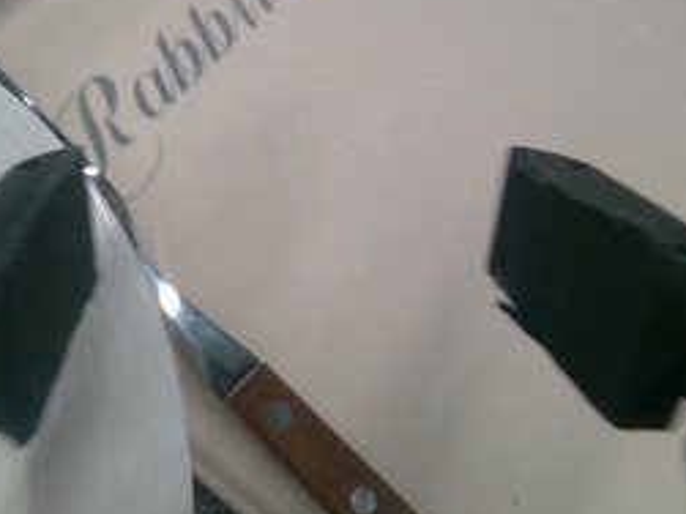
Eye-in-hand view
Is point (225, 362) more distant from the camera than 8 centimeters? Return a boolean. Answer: true
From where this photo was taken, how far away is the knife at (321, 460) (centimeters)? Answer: 13.5
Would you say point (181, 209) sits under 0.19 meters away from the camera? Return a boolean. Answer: true
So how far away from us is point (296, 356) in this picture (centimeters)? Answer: 15.1
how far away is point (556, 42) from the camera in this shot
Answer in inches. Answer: 7.8
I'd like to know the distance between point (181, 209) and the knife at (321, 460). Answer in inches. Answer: 2.8
